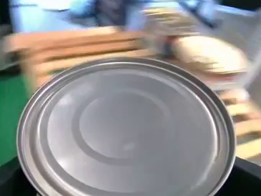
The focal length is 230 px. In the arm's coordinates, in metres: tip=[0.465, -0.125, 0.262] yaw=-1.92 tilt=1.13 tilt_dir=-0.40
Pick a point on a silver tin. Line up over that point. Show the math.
Silver tin: pixel (126, 147)
Spot straight below the gripper: (124, 159)
Gap right in the image ≈ -0.004 m
Gap up in the image ≈ -0.011 m (measured parallel to the ground, though from here the point appears above the landing spot)
Image right, in the arm's axes = (cos(yaw), sin(yaw)) = (cos(-1.92), sin(-1.92)) = (-0.342, -0.940)
Image up, in the arm's axes = (-sin(yaw), cos(yaw)) = (0.940, -0.342)
Move = gap right * image right + gap up * image up = -0.004 * (-0.342, -0.940) + (-0.011) * (0.940, -0.342) = (-0.009, 0.008) m
Target = tip + move = (0.465, -0.125) + (-0.009, 0.008) = (0.456, -0.117) m
Length of the move = sqrt((-0.009)^2 + 0.008^2) = 0.012 m
Lined up already (within 0.02 m)? 0.012 < 0.02, so yes
